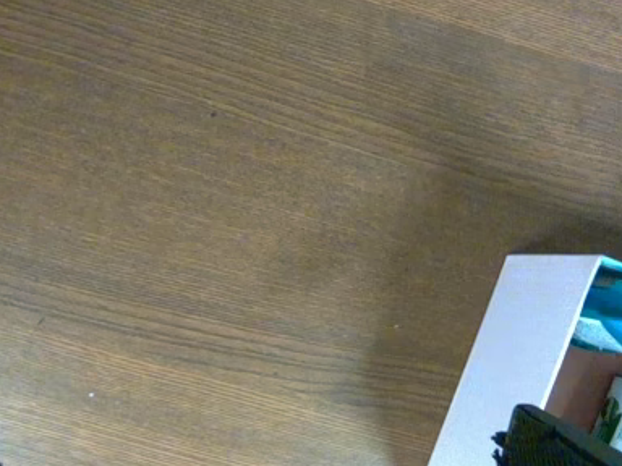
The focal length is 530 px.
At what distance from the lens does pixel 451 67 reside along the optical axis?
1.263ft

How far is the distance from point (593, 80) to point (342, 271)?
0.747 feet

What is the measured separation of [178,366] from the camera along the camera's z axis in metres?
0.345

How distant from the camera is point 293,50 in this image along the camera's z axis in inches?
14.52

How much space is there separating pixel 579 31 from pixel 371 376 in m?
0.287

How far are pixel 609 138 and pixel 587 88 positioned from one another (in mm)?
39

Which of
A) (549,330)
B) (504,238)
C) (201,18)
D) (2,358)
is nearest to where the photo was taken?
(549,330)

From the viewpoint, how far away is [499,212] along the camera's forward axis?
0.384 m

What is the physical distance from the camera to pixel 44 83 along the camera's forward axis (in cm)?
34.2

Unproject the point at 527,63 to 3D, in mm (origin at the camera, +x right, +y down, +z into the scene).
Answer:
(152, -120, 394)

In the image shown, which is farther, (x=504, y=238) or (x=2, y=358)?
(x=504, y=238)

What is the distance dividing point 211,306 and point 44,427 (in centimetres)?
13.8

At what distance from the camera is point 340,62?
14.70 inches

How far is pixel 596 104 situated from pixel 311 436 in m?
0.310

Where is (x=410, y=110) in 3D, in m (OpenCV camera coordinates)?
(0.068, -0.085, 0.379)

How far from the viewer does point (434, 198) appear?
0.378m

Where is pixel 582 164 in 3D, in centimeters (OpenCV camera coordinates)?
(19.1, -4.8, 39.6)

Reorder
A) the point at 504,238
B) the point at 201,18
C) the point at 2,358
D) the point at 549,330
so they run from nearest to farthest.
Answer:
the point at 549,330 → the point at 2,358 → the point at 201,18 → the point at 504,238

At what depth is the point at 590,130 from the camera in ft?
1.305

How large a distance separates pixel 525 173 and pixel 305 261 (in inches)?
6.62

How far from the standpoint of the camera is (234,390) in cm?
35.0

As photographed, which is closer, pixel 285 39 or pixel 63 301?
pixel 63 301

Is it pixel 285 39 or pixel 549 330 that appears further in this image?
pixel 285 39
